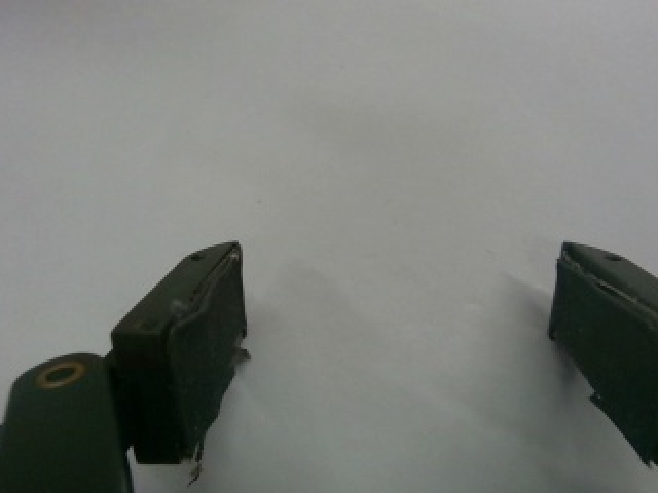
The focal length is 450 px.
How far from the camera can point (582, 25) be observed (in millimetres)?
156

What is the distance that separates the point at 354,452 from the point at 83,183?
10.7 centimetres

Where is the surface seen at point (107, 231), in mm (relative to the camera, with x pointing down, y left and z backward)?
(-4, 61, -127)

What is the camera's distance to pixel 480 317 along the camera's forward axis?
109mm

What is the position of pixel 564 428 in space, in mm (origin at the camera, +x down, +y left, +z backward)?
(41, -53, -96)

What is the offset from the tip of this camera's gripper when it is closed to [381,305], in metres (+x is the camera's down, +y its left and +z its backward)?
(0.008, 0.004, -0.001)

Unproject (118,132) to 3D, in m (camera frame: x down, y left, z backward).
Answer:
(-0.036, 0.065, -0.144)

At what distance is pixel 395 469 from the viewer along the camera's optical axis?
0.312 feet

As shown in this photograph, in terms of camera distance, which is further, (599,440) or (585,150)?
(585,150)

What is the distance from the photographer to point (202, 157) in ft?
0.450

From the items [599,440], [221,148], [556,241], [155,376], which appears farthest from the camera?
[221,148]

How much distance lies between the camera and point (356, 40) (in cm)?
15.8

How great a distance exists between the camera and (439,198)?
12.5 cm

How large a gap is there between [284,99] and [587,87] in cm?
10.0

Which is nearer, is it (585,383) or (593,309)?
(593,309)

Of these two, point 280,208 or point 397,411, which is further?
point 280,208

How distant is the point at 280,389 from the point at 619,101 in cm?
13.7

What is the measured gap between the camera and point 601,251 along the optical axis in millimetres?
83

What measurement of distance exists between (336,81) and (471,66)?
47 mm

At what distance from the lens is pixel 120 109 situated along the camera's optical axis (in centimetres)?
14.8

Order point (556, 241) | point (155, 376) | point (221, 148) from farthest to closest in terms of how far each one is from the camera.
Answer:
point (221, 148)
point (556, 241)
point (155, 376)

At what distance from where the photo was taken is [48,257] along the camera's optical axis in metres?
0.124

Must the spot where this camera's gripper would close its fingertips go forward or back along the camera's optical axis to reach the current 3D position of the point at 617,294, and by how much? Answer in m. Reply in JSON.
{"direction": "back", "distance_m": 0.042}

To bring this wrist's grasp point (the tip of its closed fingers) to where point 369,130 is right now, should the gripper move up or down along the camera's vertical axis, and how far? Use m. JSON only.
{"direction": "up", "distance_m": 0.042}

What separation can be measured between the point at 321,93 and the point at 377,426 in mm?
103

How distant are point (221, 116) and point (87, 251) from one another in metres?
0.056

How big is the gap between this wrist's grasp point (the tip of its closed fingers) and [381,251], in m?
0.010
